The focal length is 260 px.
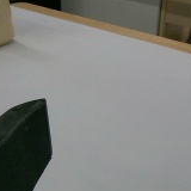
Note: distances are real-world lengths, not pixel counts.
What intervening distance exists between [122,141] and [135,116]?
45mm

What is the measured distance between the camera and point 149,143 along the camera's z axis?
0.847 ft

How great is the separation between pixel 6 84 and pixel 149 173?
22.7 centimetres

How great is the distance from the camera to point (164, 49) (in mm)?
460

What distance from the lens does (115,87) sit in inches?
13.84

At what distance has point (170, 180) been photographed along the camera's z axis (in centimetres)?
21.9

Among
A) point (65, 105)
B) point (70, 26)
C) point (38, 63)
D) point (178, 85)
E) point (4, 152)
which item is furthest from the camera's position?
point (70, 26)

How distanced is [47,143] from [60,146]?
16.9cm

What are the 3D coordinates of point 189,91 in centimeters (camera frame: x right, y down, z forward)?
(12.8, -0.6, 34.0)

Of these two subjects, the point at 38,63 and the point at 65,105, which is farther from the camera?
the point at 38,63

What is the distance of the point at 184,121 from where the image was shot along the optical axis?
0.940 ft

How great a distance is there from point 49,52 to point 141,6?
1.29m

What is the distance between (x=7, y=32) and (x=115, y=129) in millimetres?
285

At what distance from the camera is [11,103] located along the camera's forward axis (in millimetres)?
326

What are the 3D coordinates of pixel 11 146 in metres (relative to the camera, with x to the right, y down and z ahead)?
(-0.022, 0.014, 0.076)

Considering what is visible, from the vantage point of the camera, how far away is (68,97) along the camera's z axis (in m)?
0.34

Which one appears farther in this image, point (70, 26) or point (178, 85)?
point (70, 26)

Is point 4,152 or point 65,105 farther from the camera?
point 65,105

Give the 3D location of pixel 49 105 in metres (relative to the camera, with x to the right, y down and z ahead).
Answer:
(-0.052, 0.012, 0.320)

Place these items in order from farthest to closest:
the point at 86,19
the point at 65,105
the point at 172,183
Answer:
the point at 86,19 → the point at 65,105 → the point at 172,183

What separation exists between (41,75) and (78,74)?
1.98 inches

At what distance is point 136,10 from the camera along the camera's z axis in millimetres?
1626

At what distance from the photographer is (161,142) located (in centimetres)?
26.0
